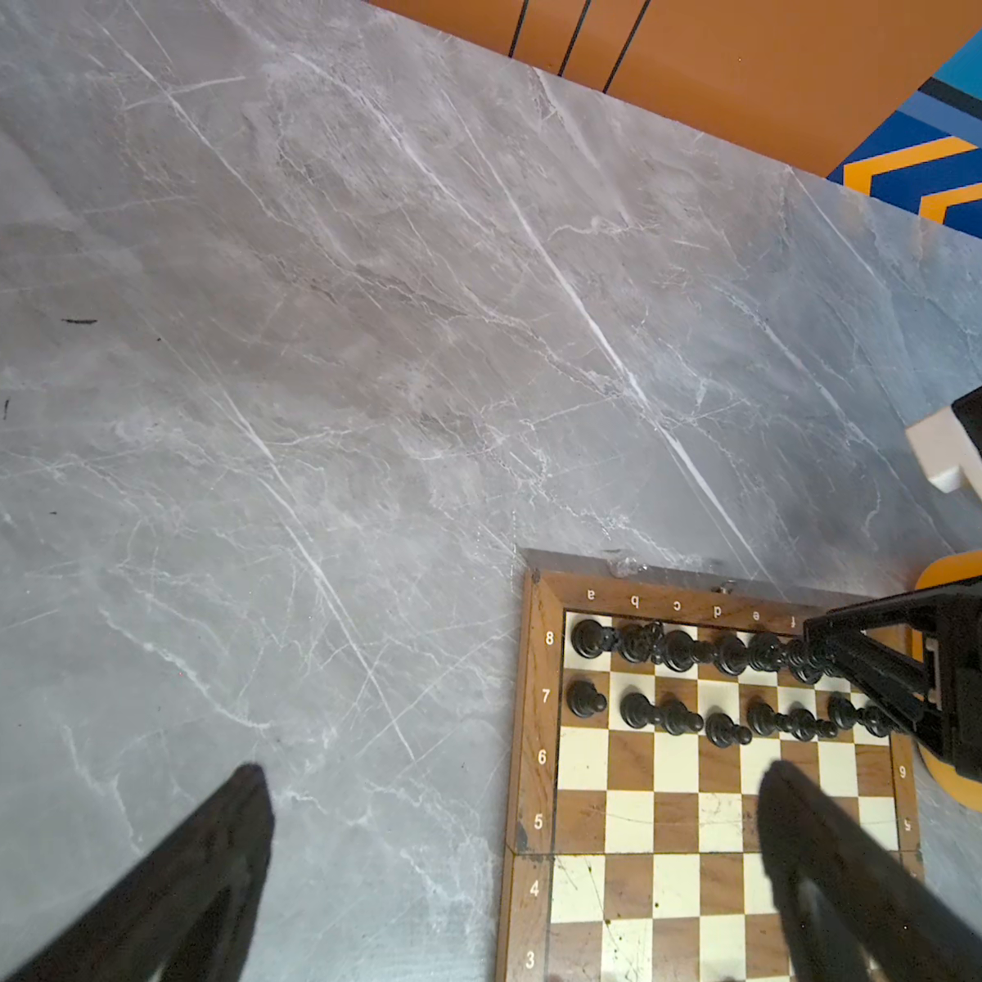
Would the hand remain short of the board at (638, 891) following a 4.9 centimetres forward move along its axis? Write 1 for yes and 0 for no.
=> 1
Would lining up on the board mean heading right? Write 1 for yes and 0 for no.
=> 1
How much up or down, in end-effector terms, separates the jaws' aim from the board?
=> Offset is 19.1 centimetres down.
